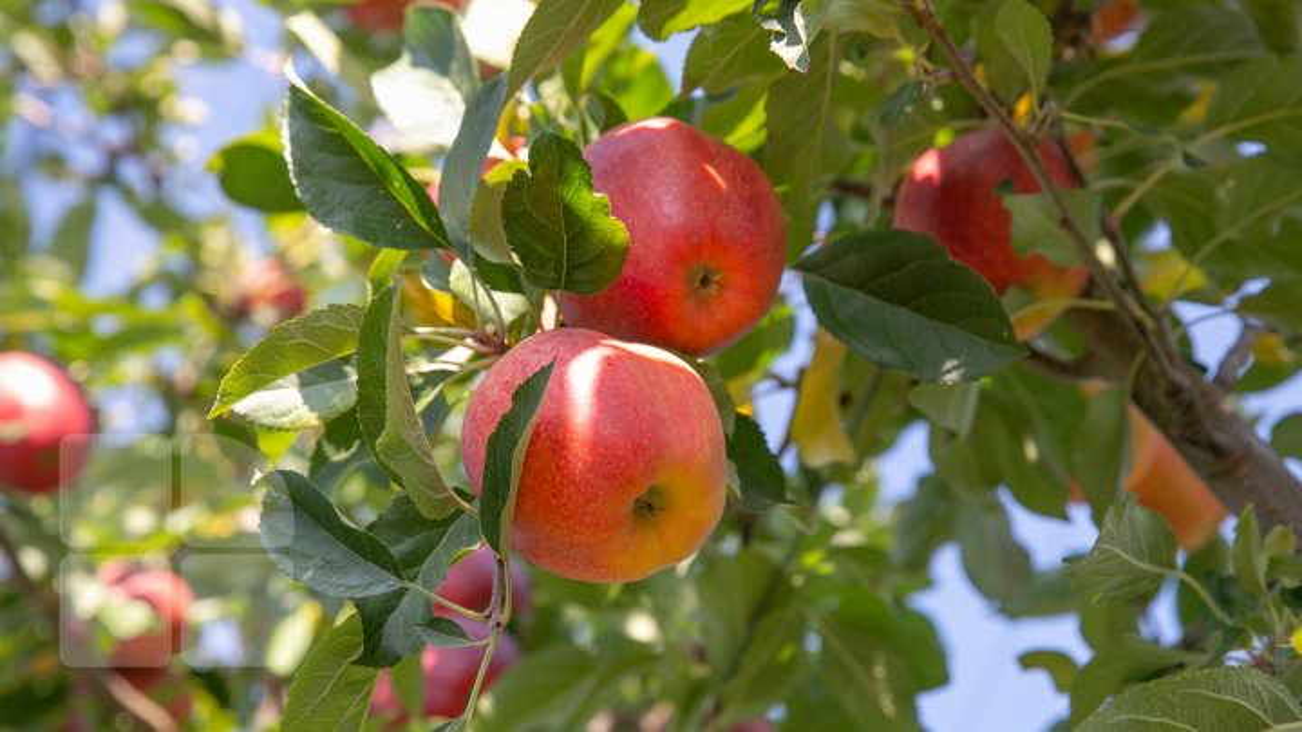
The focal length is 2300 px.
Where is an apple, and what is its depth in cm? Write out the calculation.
Position in the image: (606, 456)
Edge pixels: (521, 342), (682, 559)
Span in pixels = √((682 − 521)² + (559 − 342)²) = 270 px
Actual span ≈ 7.2 cm
Depth = focal length × actual span ÷ span in pixels = 2300 × 7.2 ÷ 270 = 61.3 cm
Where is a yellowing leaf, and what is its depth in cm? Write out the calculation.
Position in the image: (821, 407)
Edge pixels: (821, 329), (821, 467)
Span in pixels = 467 − 329 = 138 px
Actual span ≈ 4.9 cm
Depth = focal length × actual span ÷ span in pixels = 2300 × 4.9 ÷ 138 = 81.7 cm
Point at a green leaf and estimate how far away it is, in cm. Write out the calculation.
Position in the image: (908, 306)
Edge pixels: (803, 257), (1020, 356)
Span in pixels = √((1020 − 803)² + (356 − 257)²) = 239 px
Actual span ≈ 7.3 cm
Depth = focal length × actual span ÷ span in pixels = 2300 × 7.3 ÷ 239 = 70.3 cm
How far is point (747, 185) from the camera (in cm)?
68.8
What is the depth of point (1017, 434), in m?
0.92
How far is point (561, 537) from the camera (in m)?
0.61
